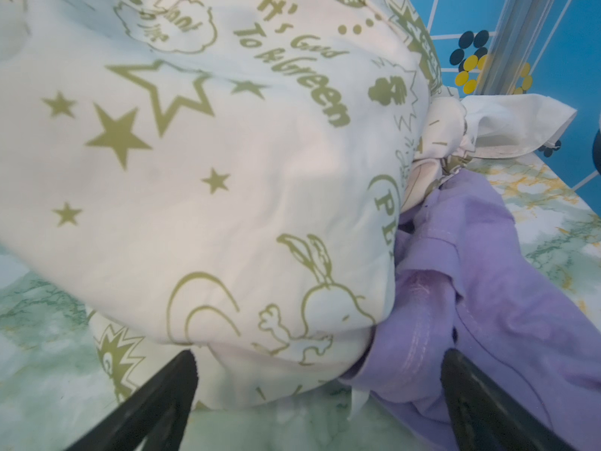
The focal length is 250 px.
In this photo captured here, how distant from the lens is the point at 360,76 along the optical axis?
3.71 inches

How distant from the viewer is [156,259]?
0.257 ft

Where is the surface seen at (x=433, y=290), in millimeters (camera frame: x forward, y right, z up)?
(114, 62, -28)

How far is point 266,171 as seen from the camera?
7.7 centimetres

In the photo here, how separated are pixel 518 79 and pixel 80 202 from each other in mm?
498

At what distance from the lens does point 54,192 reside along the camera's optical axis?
7.4cm

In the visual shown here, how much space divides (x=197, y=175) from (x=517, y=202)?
0.28m

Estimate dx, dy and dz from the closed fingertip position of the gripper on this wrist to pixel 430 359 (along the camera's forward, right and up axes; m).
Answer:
(0.006, 0.048, -0.004)

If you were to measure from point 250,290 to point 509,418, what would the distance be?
75mm

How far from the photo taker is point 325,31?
11.1cm

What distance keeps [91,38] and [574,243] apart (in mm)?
311

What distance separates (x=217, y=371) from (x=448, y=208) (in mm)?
132

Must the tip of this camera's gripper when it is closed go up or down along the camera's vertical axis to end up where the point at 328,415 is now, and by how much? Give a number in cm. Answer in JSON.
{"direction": "down", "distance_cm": 5.3}

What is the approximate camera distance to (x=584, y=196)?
26.4cm

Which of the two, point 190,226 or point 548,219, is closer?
point 190,226

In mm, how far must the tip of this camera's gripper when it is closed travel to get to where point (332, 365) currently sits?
9

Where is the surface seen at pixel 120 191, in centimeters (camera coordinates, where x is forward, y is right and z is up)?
(7.5, -5.1, 0.9)

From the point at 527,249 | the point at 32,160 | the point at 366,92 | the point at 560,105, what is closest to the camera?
the point at 32,160

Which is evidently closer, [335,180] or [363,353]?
[335,180]

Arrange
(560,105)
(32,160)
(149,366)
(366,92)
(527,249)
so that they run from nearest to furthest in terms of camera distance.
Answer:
1. (32,160)
2. (366,92)
3. (149,366)
4. (527,249)
5. (560,105)

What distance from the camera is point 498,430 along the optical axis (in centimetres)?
6.3

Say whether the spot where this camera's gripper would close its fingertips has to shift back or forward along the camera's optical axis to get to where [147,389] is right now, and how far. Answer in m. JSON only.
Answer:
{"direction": "back", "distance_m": 0.023}

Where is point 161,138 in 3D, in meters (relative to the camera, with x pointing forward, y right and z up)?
(0.072, -0.038, 0.023)

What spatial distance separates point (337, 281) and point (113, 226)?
2.70 inches

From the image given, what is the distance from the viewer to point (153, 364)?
0.13 m

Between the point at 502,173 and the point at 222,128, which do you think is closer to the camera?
the point at 222,128

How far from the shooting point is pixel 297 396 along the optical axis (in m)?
0.15
